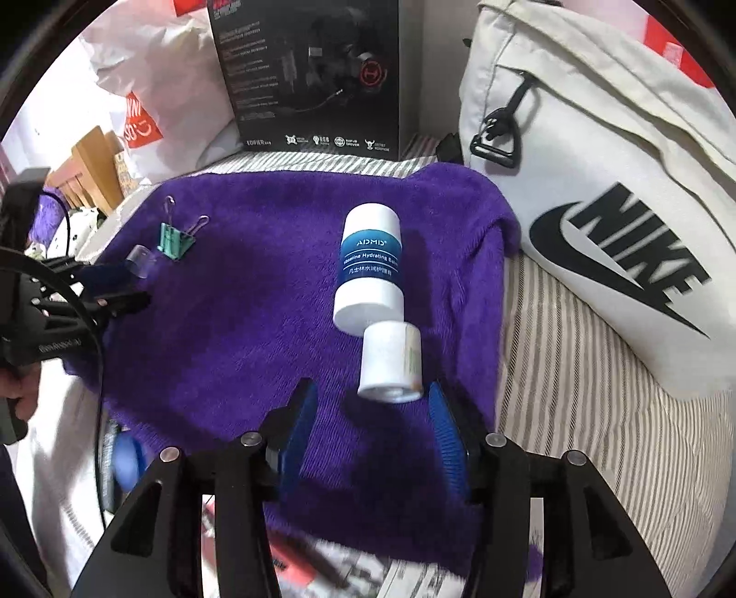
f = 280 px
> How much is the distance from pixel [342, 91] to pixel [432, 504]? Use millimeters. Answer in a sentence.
Measured in 3D, the distance from pixel [342, 91] to pixel [432, 504] is 324mm.
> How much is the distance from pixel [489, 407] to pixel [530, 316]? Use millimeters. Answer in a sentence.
Measured in 3D, the distance from pixel [489, 407] to pixel [530, 316] is 90mm.
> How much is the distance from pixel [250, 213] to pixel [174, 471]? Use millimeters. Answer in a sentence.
Measured in 3D, the distance from pixel [250, 213] to pixel [174, 471] is 214mm.
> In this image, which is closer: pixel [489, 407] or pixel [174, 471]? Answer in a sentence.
Between pixel [489, 407] and pixel [174, 471], the one closer to the camera is pixel [174, 471].
